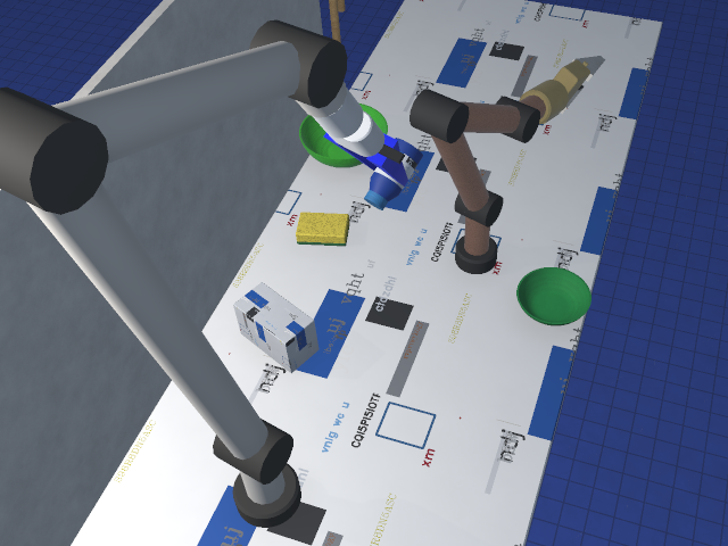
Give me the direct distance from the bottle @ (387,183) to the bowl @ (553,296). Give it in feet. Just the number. 1.4
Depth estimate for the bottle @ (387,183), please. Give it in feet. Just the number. 3.8
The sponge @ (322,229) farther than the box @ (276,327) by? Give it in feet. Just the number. 0.7
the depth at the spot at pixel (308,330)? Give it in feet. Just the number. 4.5
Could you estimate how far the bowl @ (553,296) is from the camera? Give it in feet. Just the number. 4.8
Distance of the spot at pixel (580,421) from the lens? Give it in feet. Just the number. 7.0
